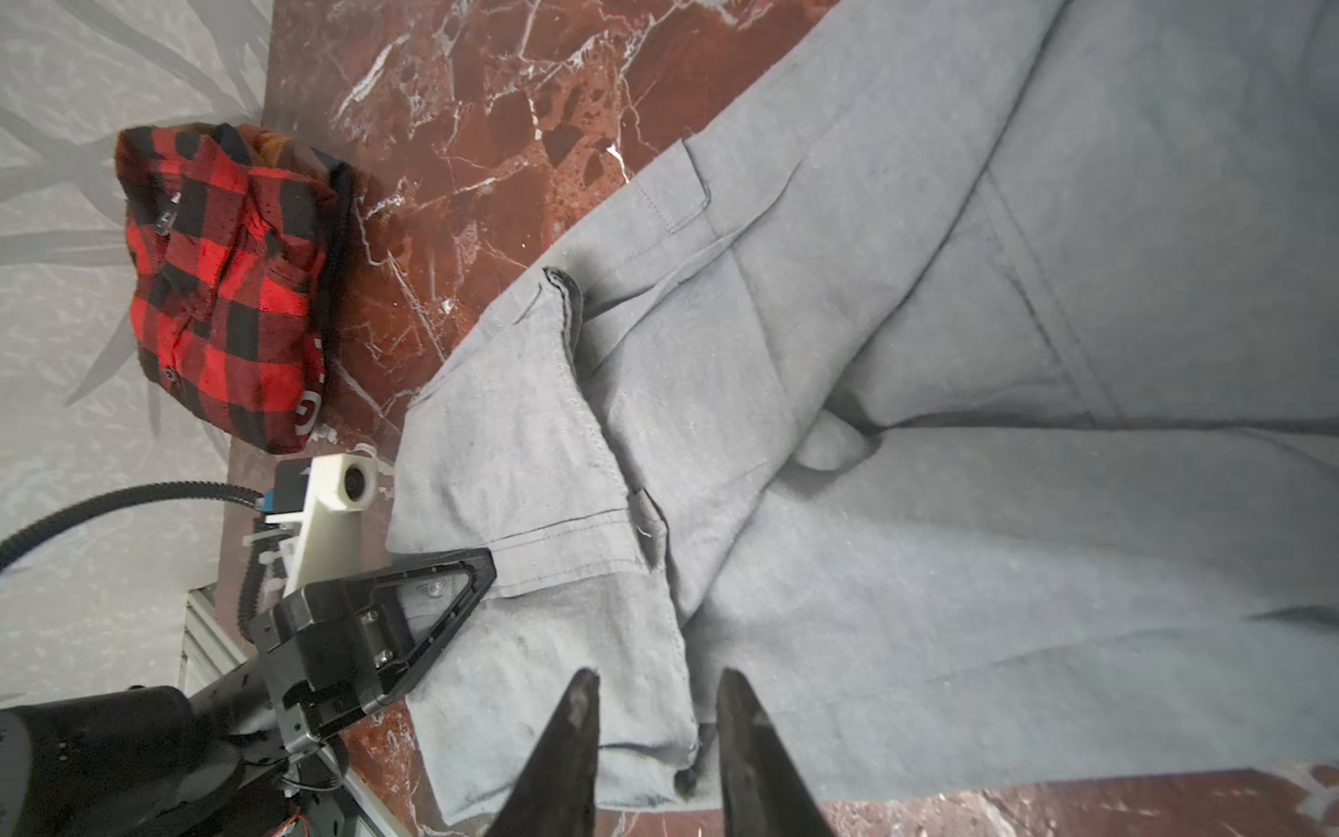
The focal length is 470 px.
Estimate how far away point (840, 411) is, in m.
0.18
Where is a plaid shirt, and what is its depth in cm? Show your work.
Location: (234, 222)
Opposite edges: (199, 415), (239, 128)
Size in pixels = sqrt((239 - 199)**2 + (415 - 128)**2) = 290 px
Actual size ~ 24.2 cm
Depth = focal length * actual size / size in pixels = 470 * 24.2 / 290 = 39.2 cm
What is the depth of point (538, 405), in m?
0.24
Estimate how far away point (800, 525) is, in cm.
17.6
